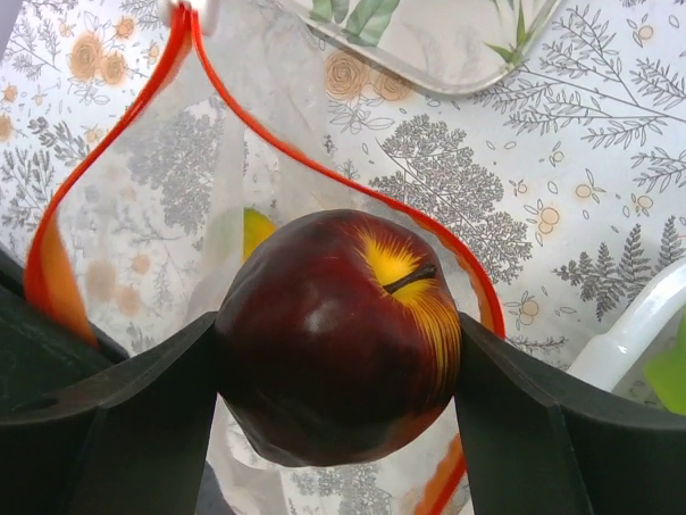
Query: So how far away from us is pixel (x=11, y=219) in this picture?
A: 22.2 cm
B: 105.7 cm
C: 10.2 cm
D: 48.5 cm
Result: D
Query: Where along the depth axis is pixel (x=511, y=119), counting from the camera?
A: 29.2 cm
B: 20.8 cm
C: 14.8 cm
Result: A
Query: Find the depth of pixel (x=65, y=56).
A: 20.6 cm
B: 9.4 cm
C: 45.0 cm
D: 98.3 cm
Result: C
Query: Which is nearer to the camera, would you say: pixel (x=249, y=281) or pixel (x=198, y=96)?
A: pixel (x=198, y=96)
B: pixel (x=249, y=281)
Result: B
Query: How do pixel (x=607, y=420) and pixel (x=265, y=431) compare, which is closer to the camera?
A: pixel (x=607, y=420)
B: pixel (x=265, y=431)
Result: A
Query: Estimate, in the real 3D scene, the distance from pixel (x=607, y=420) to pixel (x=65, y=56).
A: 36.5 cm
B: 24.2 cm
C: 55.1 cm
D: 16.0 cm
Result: C
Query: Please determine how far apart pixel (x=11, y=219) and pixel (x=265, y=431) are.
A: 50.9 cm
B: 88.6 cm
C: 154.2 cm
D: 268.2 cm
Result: A
